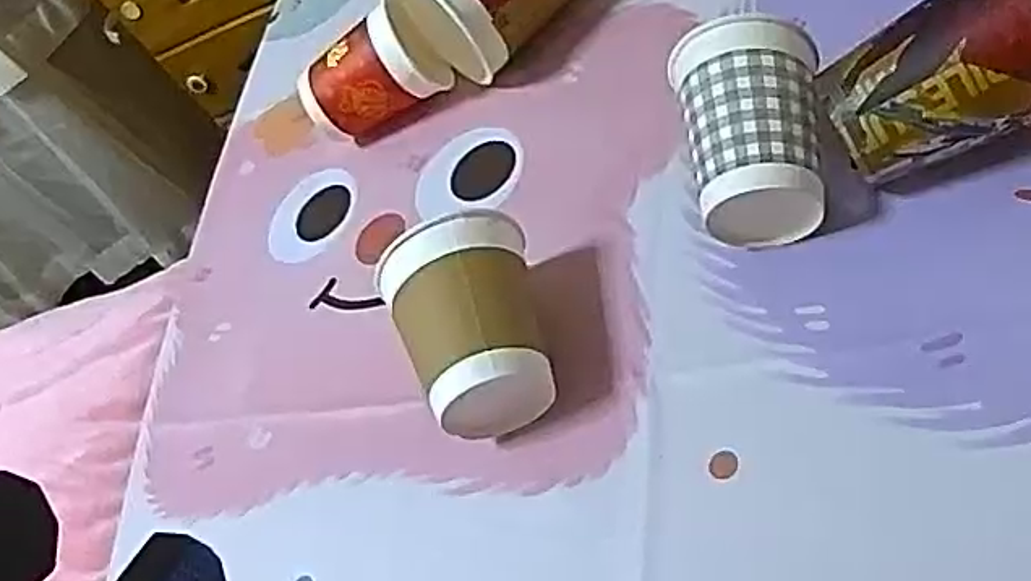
**Question:** Which way does the grey checked cup @ (751, 130) slide in the picture if it's pulled toward the short red cup @ (362, 86), left or right?
**Answer:** Left.

**Question:** If the grey checked cup @ (751, 130) were pushed sideways until it fit snugly against the brown cup @ (462, 322), which way would it travel in the photo, left or right?
**Answer:** Left.

